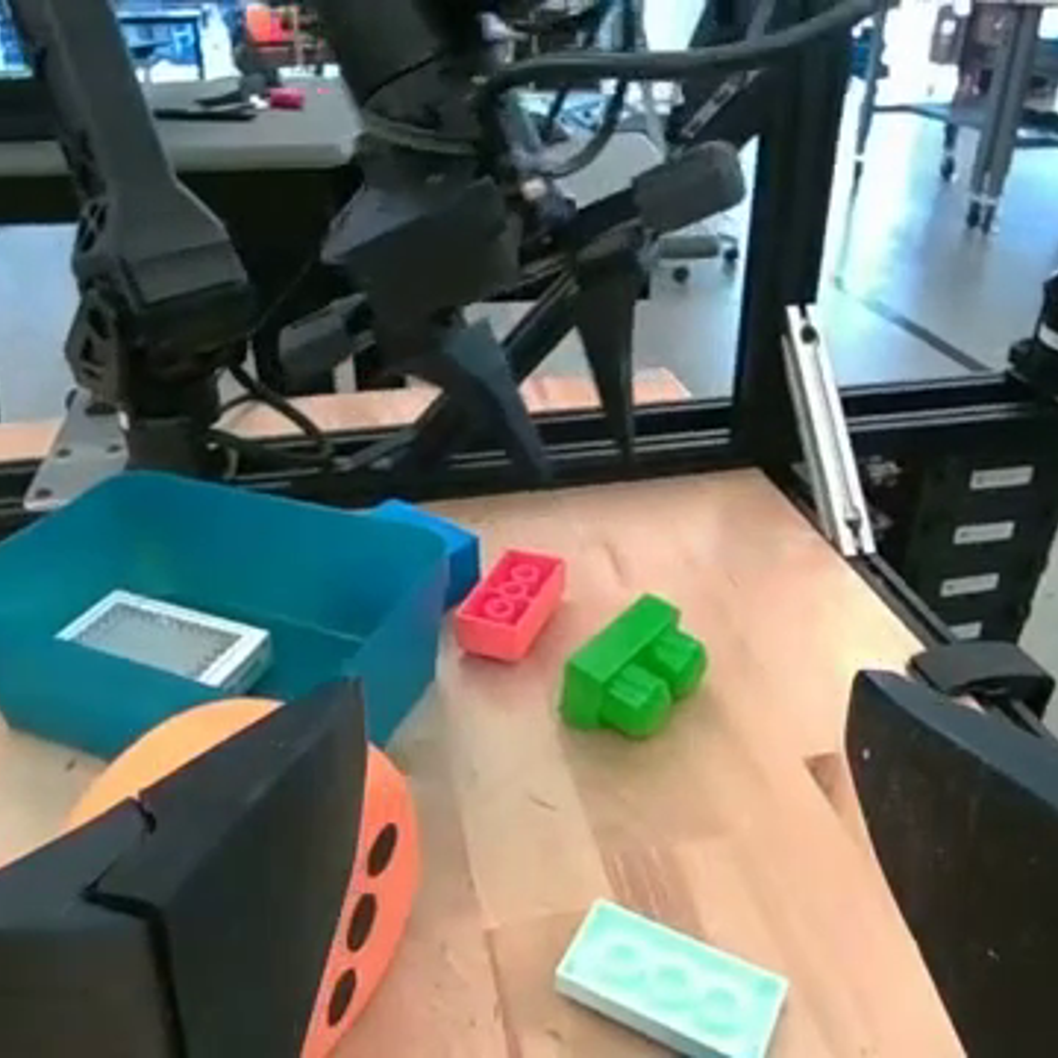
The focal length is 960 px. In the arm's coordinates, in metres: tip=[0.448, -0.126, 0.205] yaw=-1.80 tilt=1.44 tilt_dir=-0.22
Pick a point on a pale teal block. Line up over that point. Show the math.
Pale teal block: pixel (668, 977)
Spot straight below the gripper: below the picture
Error right in the picture ≈ 0.036 m
Error up in the picture ≈ 0.109 m
Picture right, in the arm's axes = (cos(yaw), sin(yaw)) = (cos(-1.80), sin(-1.80)) = (-0.227, -0.974)
Picture up, in the arm's axes = (-sin(yaw), cos(yaw)) = (0.974, -0.227)
Move = error right × picture right + error up × picture up = 0.036 × (-0.227, -0.974) + 0.109 × (0.974, -0.227) = (0.098, -0.060) m
Target = tip + move = (0.448, -0.126) + (0.098, -0.060) = (0.546, -0.186) m
Distance to move = √(0.098² + (-0.060)²) = 0.115 m
Lined up before the move (within 0.02 m)? 0.115 ≥ 0.02, so no
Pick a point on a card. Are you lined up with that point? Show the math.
Card: pixel (163, 633)
Spot straight below the gripper: below the picture
Error right in the picture ≈ -0.165 m
Error up in the picture ≈ 0.259 m
Picture right, in the arm's axes = (cos(yaw), sin(yaw)) = (cos(-1.80), sin(-1.80)) = (-0.227, -0.974)
Picture up, in the arm's axes = (-sin(yaw), cos(yaw)) = (0.974, -0.227)
Move = error right × picture right + error up × picture up = -0.165 × (-0.227, -0.974) + 0.259 × (0.974, -0.227) = (0.290, 0.102) m
Target = tip + move = (0.448, -0.126) + (0.290, 0.102) = (0.738, -0.024) m
Distance to move = √(0.290² + 0.102²) = 0.307 m
Lined up (within 0.02 m)? 0.307 ≥ 0.02, so no
